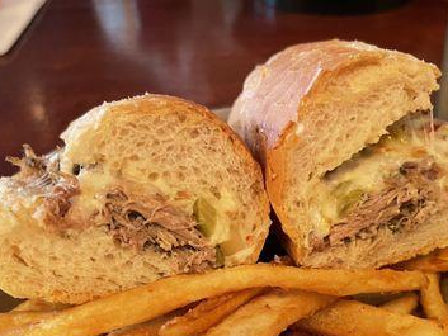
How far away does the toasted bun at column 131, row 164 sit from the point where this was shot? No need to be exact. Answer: 25 centimeters
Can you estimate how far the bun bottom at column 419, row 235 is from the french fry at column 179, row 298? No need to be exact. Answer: 9 centimeters
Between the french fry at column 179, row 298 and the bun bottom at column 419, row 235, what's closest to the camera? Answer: the french fry
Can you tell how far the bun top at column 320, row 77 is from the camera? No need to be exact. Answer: 25 centimeters
